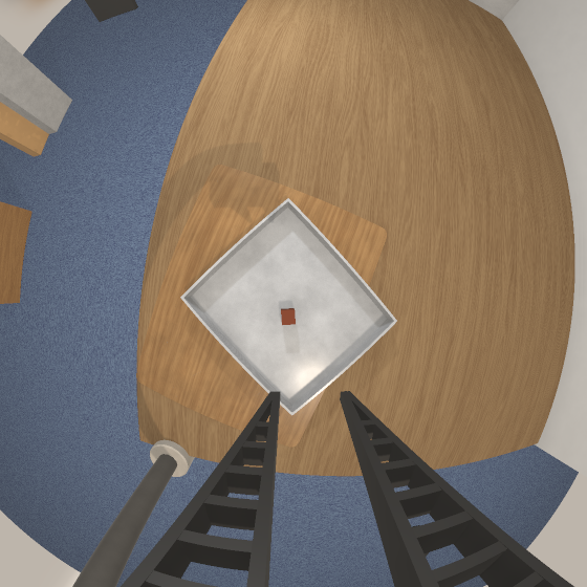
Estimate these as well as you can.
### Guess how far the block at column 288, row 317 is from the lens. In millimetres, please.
405 millimetres.

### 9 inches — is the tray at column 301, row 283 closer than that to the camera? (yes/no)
No.

